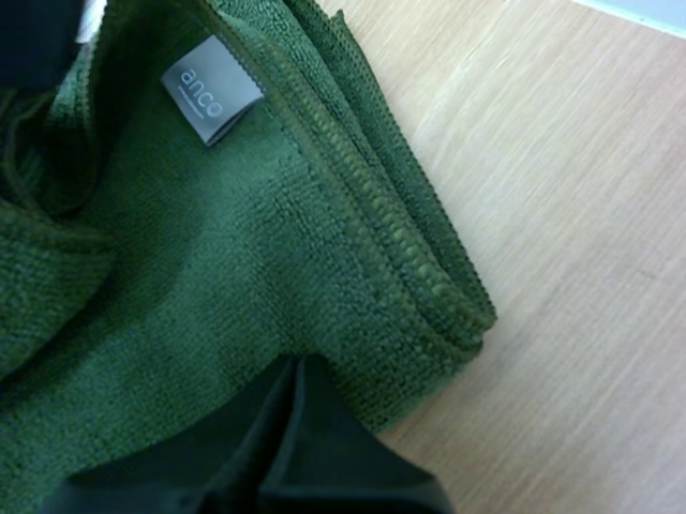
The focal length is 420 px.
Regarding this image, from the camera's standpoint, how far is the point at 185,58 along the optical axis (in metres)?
0.14

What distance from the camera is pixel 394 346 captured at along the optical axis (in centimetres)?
10.0

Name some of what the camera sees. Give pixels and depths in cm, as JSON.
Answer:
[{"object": "grey label", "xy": [211, 90], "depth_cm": 13.2}]

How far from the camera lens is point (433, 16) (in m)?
0.16

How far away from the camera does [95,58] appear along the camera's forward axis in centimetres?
13.3

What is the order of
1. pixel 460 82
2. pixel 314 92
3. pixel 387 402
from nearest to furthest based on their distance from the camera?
1. pixel 387 402
2. pixel 314 92
3. pixel 460 82

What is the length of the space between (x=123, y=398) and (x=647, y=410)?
0.471 ft

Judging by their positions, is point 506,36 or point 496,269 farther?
point 506,36

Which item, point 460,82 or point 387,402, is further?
point 460,82

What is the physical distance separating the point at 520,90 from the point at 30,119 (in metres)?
0.17

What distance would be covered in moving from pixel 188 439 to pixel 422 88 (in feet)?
0.46

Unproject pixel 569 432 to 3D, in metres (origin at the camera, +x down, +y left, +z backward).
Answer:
(0.045, -0.058, -0.108)

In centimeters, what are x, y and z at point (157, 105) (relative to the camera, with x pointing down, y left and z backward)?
(-5.5, 6.7, -14.5)

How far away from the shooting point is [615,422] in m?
0.11

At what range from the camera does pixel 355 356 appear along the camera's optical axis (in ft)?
0.34

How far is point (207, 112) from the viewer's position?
5.21 inches

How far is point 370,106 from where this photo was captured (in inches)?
5.55

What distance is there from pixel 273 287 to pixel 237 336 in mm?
18
